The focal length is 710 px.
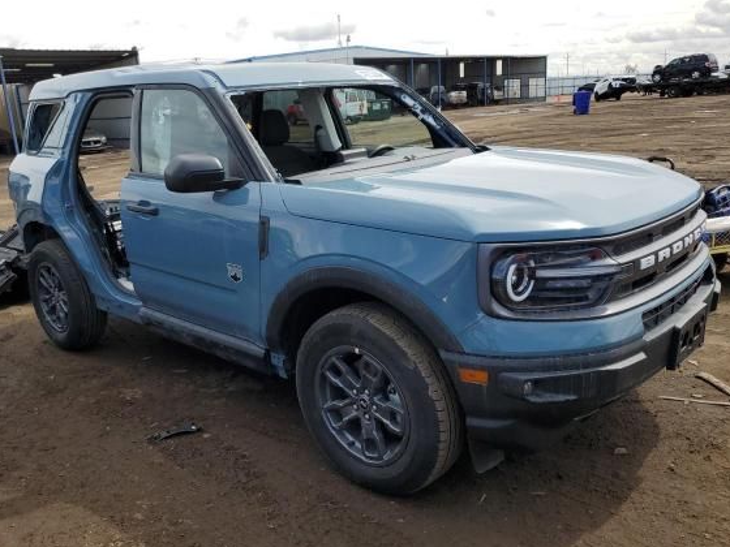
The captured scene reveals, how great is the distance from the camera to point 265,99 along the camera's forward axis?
407 cm

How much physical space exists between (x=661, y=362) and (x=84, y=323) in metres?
3.82

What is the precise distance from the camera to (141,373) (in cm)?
487

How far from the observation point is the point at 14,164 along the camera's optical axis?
547 cm

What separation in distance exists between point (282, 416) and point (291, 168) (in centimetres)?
142

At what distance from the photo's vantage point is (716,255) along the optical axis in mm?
5905

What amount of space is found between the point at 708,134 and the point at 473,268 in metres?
18.3

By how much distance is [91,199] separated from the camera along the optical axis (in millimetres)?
5094

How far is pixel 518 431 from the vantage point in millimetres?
2739

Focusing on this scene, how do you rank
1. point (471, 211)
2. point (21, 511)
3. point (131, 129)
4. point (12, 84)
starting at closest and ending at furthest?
1. point (471, 211)
2. point (21, 511)
3. point (131, 129)
4. point (12, 84)

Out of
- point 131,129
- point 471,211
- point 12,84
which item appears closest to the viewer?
point 471,211

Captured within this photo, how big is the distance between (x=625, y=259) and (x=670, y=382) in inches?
71.0

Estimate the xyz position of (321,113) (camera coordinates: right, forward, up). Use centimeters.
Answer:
(-28, 451, 101)

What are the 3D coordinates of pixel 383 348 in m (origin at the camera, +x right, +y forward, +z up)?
(0.08, 2.94, -0.31)

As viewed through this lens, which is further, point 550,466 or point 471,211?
point 550,466

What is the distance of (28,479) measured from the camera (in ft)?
11.6

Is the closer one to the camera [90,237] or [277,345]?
[277,345]

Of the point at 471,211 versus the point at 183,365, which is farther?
the point at 183,365

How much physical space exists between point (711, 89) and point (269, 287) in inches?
1675

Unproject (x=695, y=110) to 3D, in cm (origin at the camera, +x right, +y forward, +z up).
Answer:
(1308, 2861, 648)

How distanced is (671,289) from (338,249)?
4.64 feet

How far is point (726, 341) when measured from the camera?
15.7 feet

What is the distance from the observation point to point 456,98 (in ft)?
179
